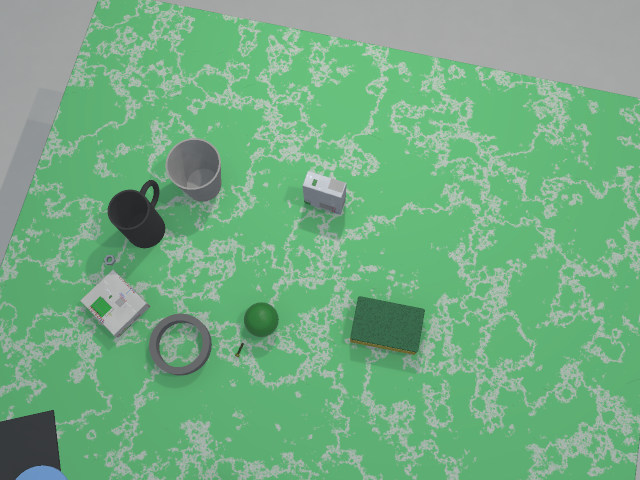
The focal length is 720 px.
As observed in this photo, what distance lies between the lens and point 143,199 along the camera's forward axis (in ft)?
3.862

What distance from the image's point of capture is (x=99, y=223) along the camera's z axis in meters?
1.254

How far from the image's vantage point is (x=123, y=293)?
1190 millimetres

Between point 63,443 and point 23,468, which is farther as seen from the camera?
point 63,443

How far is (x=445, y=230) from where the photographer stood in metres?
1.241

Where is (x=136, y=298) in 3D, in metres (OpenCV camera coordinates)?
(-0.302, 0.096, 1.187)

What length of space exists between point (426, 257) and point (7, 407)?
73.3 cm

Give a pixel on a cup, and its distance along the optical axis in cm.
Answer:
[195, 168], 126.7 cm

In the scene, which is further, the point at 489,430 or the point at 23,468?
the point at 489,430

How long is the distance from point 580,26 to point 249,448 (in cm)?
170.6

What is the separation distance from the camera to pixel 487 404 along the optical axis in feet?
3.807

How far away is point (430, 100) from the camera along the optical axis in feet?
4.292

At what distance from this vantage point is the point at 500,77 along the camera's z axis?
51.92 inches

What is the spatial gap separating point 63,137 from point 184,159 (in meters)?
0.248

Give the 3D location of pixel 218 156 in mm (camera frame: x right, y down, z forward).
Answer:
(-166, -137, 1178)

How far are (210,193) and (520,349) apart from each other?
578 mm

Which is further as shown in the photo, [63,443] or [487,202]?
[487,202]

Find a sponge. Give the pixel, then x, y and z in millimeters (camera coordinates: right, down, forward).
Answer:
(387, 325), at (109, 138, 1159)

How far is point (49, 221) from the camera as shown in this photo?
49.45 inches
